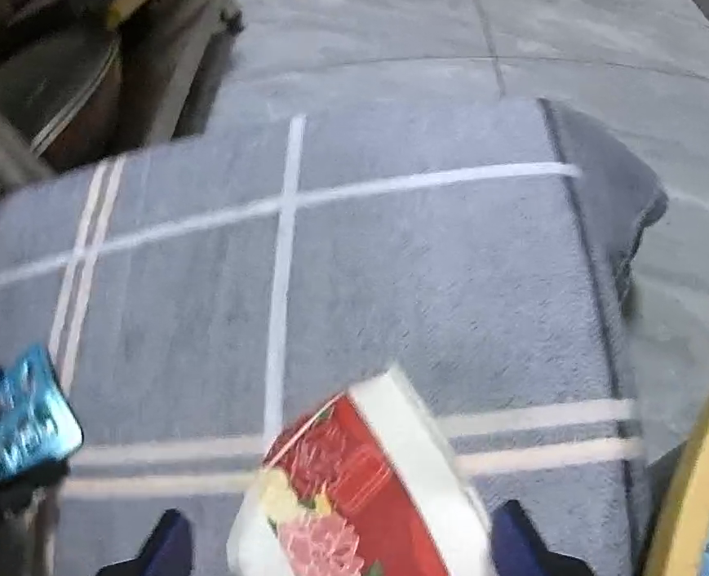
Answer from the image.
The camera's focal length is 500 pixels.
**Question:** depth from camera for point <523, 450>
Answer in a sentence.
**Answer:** In this image, the depth of point <523, 450> is roughly 16.8cm.

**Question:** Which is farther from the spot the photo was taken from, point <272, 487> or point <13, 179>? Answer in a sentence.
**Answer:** Checking point <272, 487> against point <13, 179>, the farther from the camera turns out to be point <13, 179>.

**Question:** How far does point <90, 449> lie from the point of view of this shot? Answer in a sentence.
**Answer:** Judging by eye, point <90, 449> is 20.2cm from the camera.

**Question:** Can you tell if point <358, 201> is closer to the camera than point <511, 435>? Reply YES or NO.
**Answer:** NO

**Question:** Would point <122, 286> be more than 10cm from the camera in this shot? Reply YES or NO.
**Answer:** YES

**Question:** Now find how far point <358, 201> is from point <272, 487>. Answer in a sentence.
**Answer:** Taking depth into account, point <272, 487> and point <358, 201> are 13.9cm apart.

